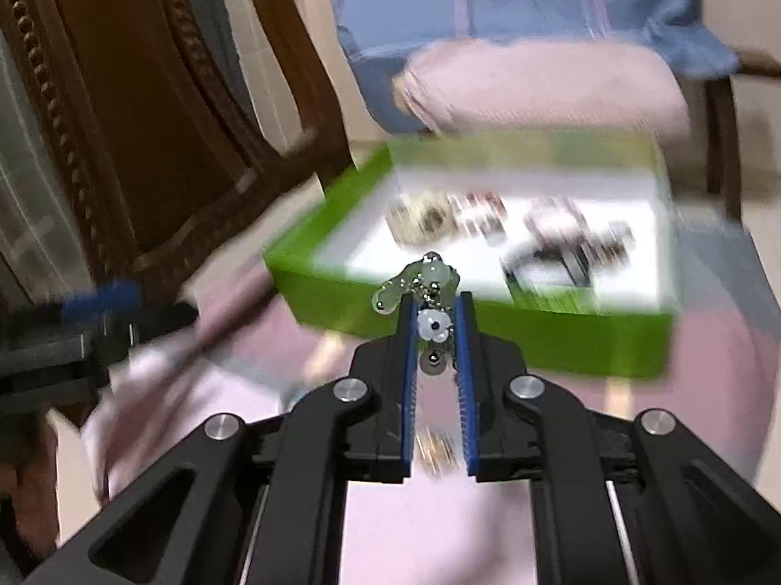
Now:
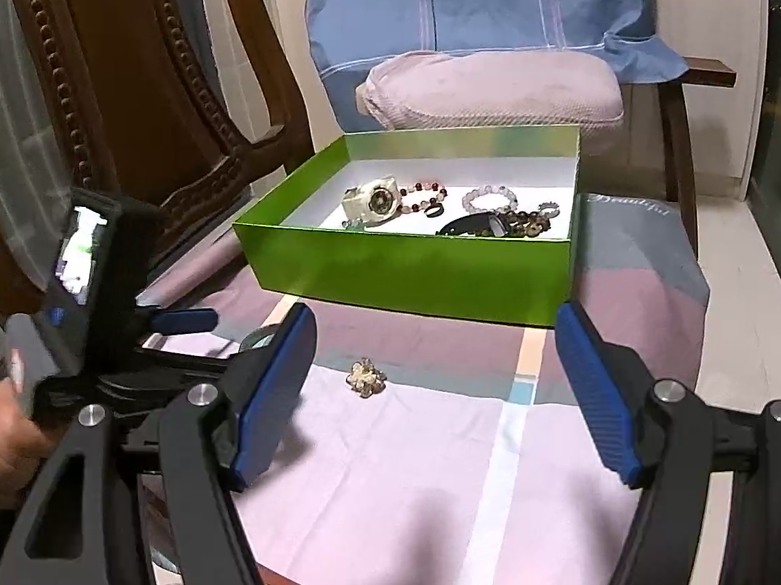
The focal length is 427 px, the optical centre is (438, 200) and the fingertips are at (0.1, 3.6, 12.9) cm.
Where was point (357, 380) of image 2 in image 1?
[425, 450]
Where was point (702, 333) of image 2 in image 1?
[775, 368]
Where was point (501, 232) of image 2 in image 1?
[578, 270]
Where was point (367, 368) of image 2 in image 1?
[435, 435]
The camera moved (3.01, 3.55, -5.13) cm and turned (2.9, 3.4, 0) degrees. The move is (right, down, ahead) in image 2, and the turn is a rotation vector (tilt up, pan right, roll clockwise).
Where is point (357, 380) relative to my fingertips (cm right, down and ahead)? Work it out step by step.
In image 1: (425, 450)
Lens distortion: too large to triangulate
Depth ≈ 25.1 cm
Right of the camera ≈ -5.1 cm
Down from the camera ≈ 11.5 cm
From the fingertips = (right, down, depth) − fingertips = (-5.1, 11.5, 25.1) − (0.1, 3.6, 12.9) = (-5.2, 7.9, 12.2) cm
If I closed now, would that point be between the fingertips? no
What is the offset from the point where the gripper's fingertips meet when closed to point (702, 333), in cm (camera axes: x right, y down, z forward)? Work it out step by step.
In image 1: (775, 368)
Lens distortion: too large to triangulate
Depth ≈ 27.7 cm
Right of the camera ≈ 20.8 cm
Down from the camera ≈ 10.5 cm
From the fingertips = (right, down, depth) − fingertips = (20.8, 10.5, 27.7) − (0.1, 3.6, 12.9) = (20.7, 6.9, 14.8) cm
If I closed now, would that point be between the fingertips? no
